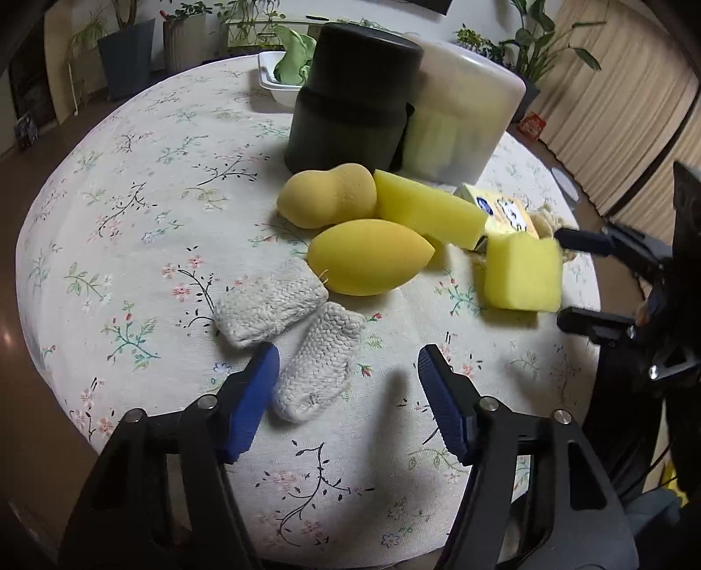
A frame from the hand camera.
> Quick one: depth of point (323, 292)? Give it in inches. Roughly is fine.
5 inches.
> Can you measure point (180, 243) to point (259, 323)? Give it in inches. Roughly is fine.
3 inches.
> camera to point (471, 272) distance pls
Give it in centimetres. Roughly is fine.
18 centimetres.
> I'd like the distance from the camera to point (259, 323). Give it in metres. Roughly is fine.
0.11 metres.
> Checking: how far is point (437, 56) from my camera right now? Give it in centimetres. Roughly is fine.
13 centimetres.
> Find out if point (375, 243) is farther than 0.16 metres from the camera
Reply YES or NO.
NO.
